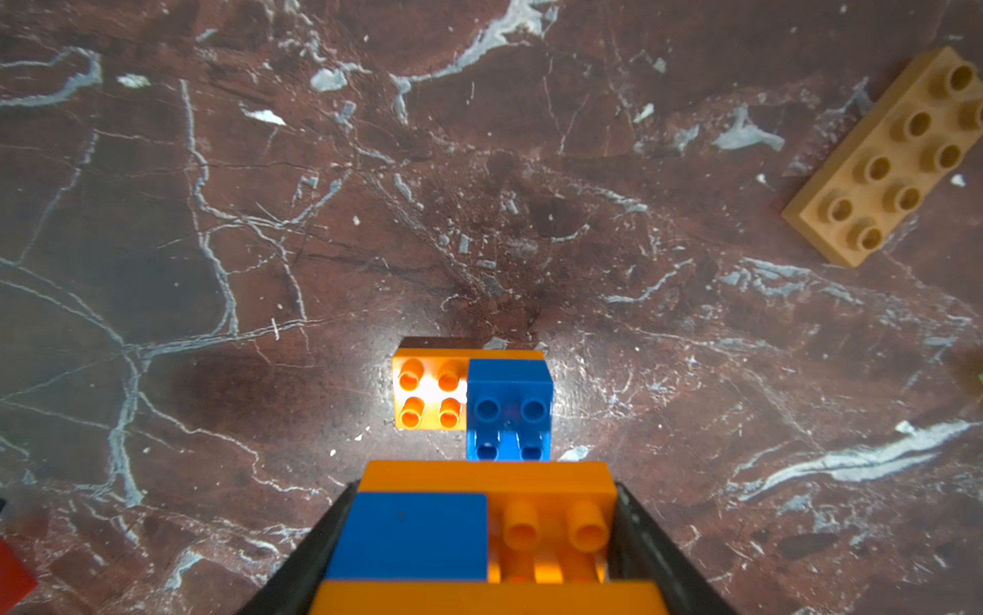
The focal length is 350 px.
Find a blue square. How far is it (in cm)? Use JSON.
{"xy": [415, 532], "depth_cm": 7.5}
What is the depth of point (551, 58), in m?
0.125
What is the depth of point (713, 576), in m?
0.180
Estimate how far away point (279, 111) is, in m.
0.131
